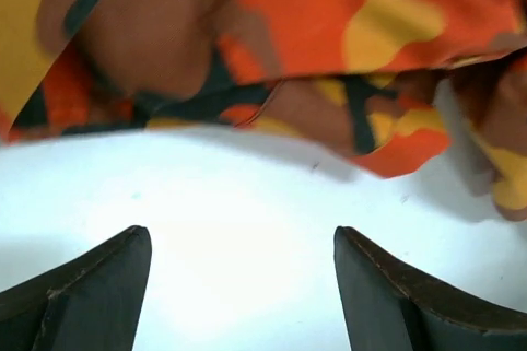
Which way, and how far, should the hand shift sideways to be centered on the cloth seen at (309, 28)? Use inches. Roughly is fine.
Lining my fingers up with the cloth takes a sideways move of 1in right.
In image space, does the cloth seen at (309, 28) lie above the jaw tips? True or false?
True.
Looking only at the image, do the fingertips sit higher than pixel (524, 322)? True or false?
True.
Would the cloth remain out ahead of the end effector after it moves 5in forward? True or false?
False.
